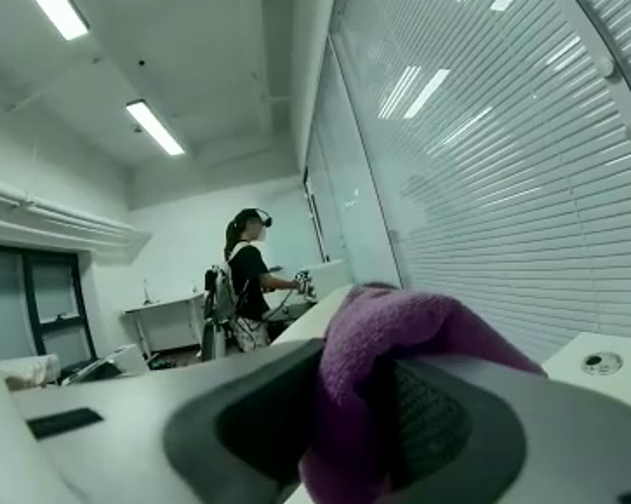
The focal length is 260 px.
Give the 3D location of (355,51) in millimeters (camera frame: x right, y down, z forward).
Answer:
(183, -1002, 1076)

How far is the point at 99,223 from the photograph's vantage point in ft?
9.711

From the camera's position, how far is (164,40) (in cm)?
201.8

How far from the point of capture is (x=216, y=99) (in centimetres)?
325.9

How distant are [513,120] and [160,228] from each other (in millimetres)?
4837

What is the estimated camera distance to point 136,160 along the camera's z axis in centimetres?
404.9

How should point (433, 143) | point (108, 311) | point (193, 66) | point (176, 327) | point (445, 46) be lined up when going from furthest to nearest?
point (176, 327)
point (108, 311)
point (193, 66)
point (433, 143)
point (445, 46)

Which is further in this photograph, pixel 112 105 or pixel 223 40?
pixel 112 105

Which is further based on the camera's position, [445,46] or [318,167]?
[318,167]

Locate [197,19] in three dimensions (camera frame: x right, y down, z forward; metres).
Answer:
(-1.238, -2.196, 1.892)

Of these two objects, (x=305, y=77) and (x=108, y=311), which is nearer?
(x=305, y=77)

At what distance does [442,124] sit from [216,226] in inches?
162.27

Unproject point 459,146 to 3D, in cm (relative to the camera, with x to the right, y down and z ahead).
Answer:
(39.8, -28.4, 62.1)

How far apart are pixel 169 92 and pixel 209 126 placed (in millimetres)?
1036

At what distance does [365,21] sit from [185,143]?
4.059 metres

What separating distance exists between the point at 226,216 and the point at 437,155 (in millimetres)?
4015

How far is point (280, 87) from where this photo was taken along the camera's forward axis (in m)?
3.314

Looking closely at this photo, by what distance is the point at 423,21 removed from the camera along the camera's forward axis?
0.563m

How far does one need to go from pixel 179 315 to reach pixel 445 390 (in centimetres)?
458.7

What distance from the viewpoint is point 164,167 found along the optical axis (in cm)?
424.7

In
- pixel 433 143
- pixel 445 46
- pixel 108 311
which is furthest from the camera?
pixel 108 311

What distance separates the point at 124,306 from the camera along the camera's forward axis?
12.216 ft

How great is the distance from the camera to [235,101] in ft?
11.213
